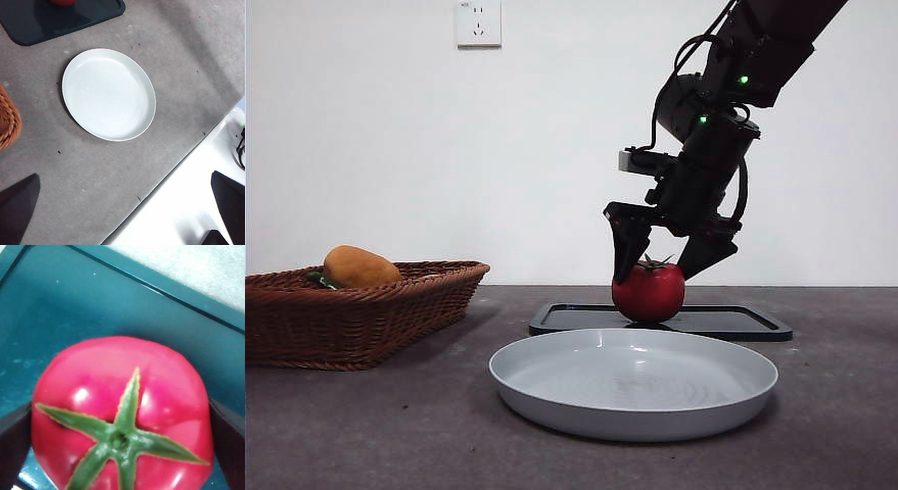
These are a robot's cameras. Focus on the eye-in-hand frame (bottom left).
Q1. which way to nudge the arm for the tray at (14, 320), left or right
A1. Left, as far as I can tell.

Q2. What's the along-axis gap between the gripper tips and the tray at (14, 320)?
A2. 6.8 cm or so.

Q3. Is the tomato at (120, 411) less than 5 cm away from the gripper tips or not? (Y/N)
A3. Y

